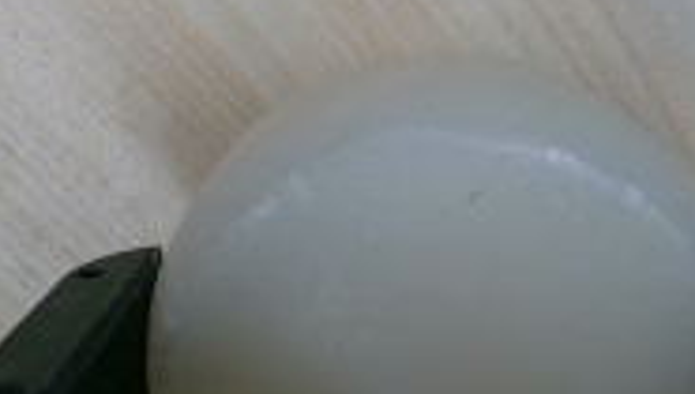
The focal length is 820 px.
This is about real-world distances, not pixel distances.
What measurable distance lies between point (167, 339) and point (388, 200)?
0.027 m

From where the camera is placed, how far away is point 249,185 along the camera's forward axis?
7.8cm

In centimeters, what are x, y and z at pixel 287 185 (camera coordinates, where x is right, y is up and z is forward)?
(-0.5, 0.1, 7.6)

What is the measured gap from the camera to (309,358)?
78mm

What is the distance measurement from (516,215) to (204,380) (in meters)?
0.035

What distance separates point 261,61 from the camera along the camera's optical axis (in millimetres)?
126

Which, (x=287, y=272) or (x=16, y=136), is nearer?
(x=287, y=272)

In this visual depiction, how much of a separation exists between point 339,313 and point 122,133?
0.214ft

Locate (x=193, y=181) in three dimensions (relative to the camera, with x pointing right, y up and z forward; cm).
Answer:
(-2.4, 0.2, 13.1)

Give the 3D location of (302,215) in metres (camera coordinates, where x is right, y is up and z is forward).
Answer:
(-0.004, -0.002, 0.076)

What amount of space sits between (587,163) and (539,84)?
0.038 feet

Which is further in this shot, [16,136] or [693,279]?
[16,136]

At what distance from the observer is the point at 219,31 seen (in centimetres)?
12.5

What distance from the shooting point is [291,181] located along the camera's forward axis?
7.6 cm

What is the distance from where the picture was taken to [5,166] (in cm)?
12.9

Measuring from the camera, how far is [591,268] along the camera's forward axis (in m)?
0.075

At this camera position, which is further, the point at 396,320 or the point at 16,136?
the point at 16,136

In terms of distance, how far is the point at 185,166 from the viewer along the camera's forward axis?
0.130m

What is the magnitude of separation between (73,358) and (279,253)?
0.021m

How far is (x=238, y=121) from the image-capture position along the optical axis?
0.129 m

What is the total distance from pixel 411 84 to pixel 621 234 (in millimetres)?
24
